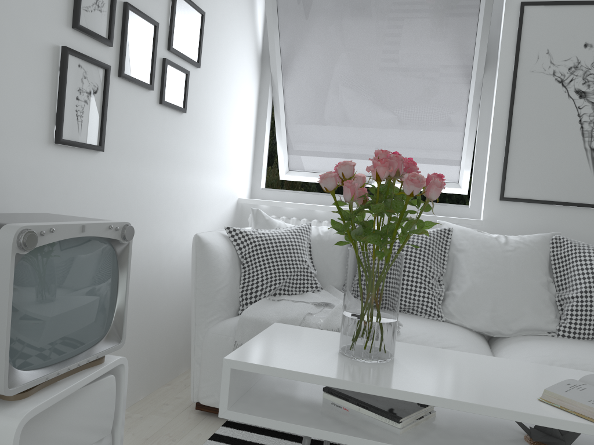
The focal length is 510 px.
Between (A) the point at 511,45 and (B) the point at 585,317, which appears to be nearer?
(B) the point at 585,317

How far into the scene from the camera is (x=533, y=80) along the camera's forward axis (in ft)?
9.05

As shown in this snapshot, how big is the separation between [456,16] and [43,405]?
2751mm

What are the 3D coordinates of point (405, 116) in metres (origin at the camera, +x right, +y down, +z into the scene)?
(0.68, -0.67, 3.25)

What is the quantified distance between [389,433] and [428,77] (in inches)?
91.6

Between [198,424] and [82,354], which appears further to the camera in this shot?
[198,424]

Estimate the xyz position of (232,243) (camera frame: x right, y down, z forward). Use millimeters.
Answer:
(-300, 96, 2405)

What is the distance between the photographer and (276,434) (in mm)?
2060

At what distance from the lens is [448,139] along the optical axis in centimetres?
325

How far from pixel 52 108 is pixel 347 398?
4.09 feet

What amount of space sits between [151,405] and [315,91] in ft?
6.93

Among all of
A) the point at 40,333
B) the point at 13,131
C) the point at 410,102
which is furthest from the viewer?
the point at 410,102

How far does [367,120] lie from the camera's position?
333 cm

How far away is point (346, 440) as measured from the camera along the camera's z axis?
1280mm

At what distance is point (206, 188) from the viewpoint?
2.72 metres

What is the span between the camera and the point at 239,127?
3.06m

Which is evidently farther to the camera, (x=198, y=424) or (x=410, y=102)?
(x=410, y=102)

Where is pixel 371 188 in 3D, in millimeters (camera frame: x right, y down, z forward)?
(209, -97, 1445)

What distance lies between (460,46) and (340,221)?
122 cm

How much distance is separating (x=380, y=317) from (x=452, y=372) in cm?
25

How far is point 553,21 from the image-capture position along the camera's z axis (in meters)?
2.73

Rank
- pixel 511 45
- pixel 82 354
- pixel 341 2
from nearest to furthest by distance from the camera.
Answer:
pixel 82 354
pixel 511 45
pixel 341 2

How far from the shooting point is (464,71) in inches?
118
